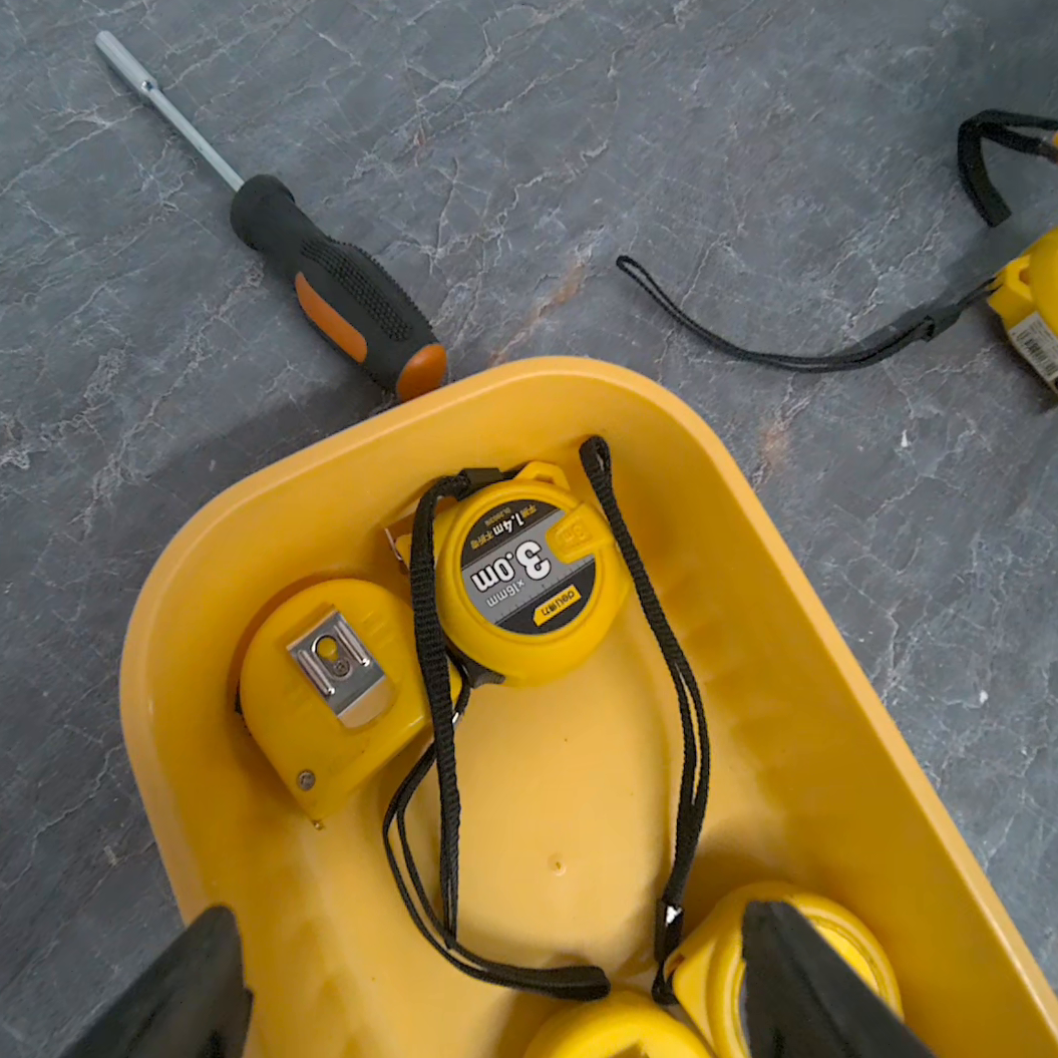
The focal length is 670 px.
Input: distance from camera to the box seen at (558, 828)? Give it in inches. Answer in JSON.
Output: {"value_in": 8.3}
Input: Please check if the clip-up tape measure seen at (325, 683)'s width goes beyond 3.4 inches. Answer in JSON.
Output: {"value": false}
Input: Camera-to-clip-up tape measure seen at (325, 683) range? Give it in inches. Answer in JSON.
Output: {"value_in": 7.5}
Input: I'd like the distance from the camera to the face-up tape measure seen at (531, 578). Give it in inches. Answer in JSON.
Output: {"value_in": 7.8}
